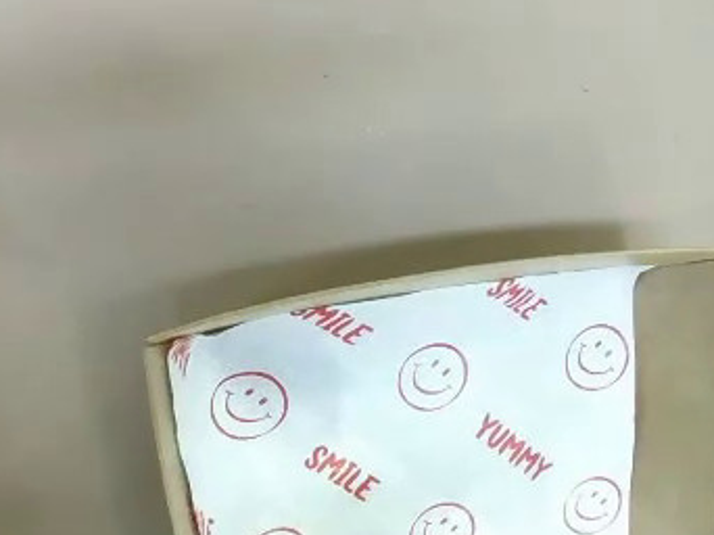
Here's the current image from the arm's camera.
Tell me the distance from the viewpoint to the empty cardboard box at <677, 487>. In cm, please. Reply in plain English. Looks like 19.3 cm.
Let me know the depth of the spot at <205, 391>. In cm, please. Reply in plain English. Approximately 17.7 cm.
Taking 10 cm as the threshold, is the spot at <49, 506> beyond it from the camera? Yes or no? Yes
Could you estimate how far the spot at <458, 414> is from the camera? In cm, please. Reply in plain English. Estimated at 19.3 cm.
depth from camera for the spot at <182, 105>
In cm, please. Reply in plain English. Roughly 16.7 cm.
Find the real distance, not the image one, between the spot at <403, 120> and the empty cardboard box at <677, 487>. In cm, please. Reply in plain English. It comes to 12.3 cm.
How far off is the spot at <646, 13> from whoever took this picture? In cm, please. Reply in plain English. The depth is 18.5 cm.
